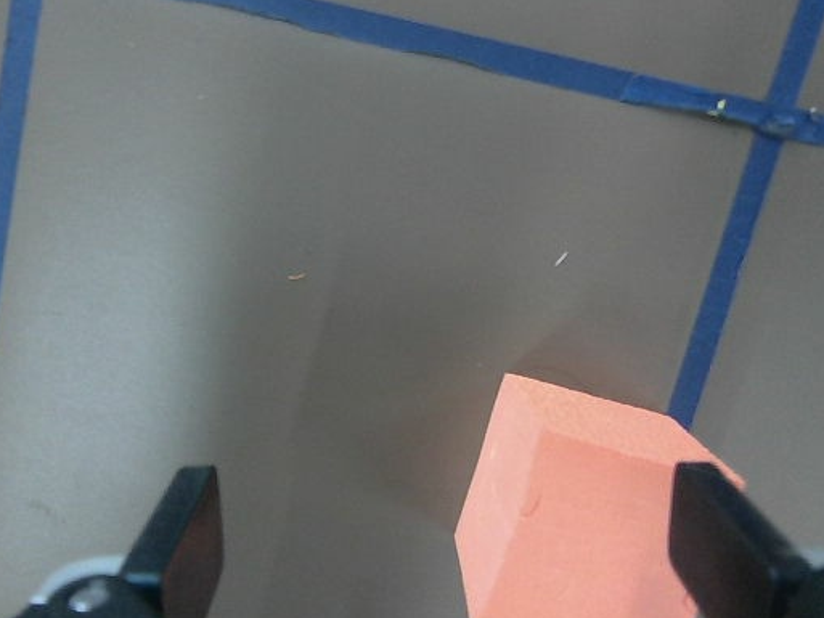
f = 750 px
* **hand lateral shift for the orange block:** Right: 0.037 m
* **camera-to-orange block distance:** 0.203 m
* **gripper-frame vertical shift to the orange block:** Down: 0.044 m
